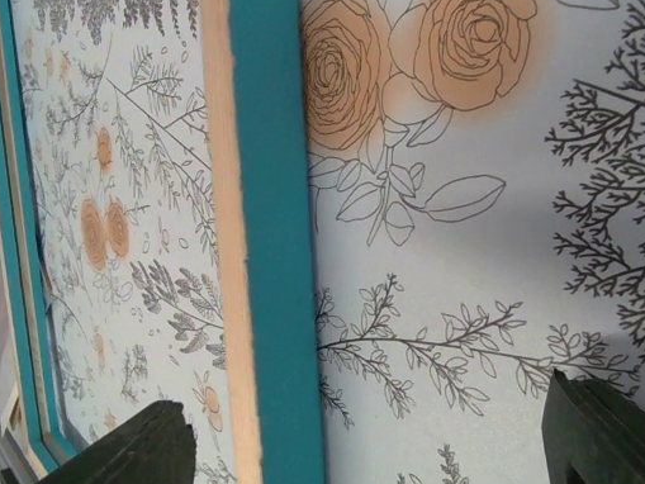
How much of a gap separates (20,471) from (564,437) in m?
0.710

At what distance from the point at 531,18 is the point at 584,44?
11 millimetres

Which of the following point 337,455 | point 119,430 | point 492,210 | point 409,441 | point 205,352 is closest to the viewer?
point 119,430

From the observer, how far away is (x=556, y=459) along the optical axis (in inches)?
3.49

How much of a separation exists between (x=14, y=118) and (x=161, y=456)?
0.382 m

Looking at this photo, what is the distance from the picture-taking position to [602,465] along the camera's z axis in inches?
2.81

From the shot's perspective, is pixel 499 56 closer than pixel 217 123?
Yes

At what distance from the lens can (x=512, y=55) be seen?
95 mm

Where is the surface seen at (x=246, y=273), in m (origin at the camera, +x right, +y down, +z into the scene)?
(-0.019, 0.008, 0.140)

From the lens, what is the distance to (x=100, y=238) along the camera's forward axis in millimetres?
293

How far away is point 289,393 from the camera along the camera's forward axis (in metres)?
0.149

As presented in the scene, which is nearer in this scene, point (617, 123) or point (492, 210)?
point (617, 123)

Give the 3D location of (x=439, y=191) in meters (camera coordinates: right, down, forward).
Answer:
(0.024, -0.010, 0.112)

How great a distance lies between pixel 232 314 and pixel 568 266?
0.089 metres

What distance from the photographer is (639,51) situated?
7.8 centimetres

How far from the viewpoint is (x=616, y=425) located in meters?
0.071

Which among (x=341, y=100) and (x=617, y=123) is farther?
(x=341, y=100)

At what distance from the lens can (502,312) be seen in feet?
0.342

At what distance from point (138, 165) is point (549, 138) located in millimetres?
188

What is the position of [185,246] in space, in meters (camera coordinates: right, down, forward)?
(-0.052, 0.002, 0.213)

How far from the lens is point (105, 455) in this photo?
0.234 feet

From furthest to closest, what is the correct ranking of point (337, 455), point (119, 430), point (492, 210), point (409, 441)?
1. point (337, 455)
2. point (409, 441)
3. point (492, 210)
4. point (119, 430)

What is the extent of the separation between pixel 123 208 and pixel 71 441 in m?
0.250
